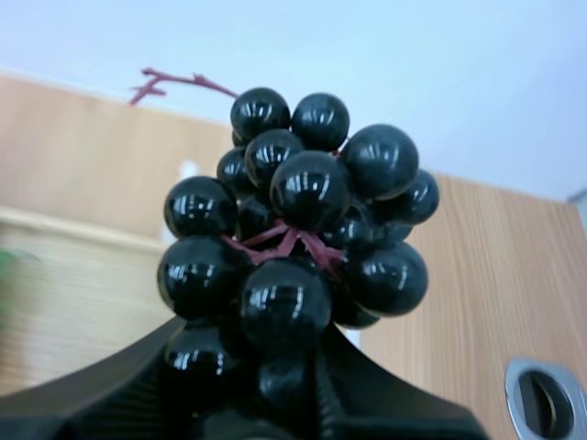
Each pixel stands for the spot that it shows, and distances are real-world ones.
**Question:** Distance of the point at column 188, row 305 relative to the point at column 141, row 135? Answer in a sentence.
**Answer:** Measured in 3D, the distance from the point at column 141, row 135 to the point at column 188, row 305 is 0.317m.

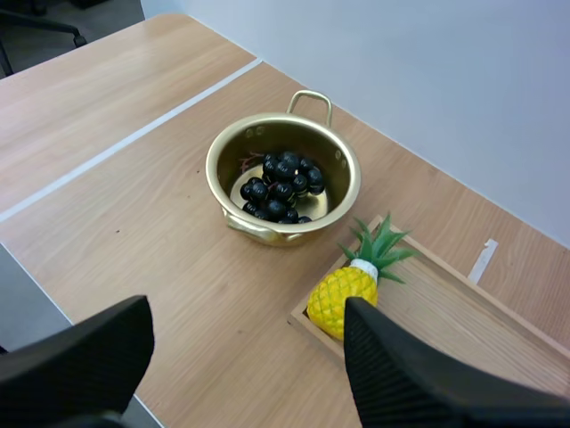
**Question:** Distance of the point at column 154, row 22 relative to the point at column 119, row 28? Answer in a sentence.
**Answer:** Measured in 3D, the distance from the point at column 119, row 28 to the point at column 154, row 22 is 1.357m.

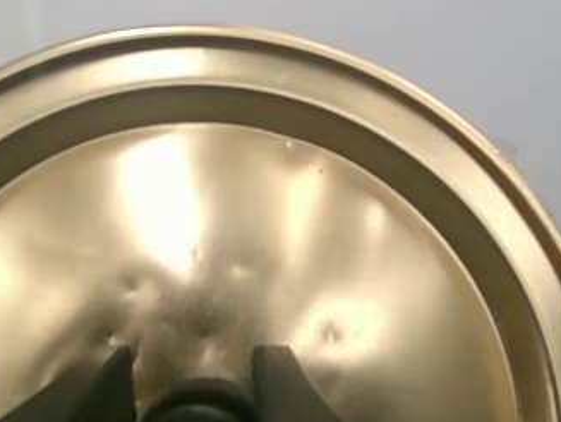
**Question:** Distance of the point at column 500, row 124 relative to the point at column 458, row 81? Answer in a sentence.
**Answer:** Measured in 3D, the distance from the point at column 458, row 81 to the point at column 500, row 124 is 0.034m.

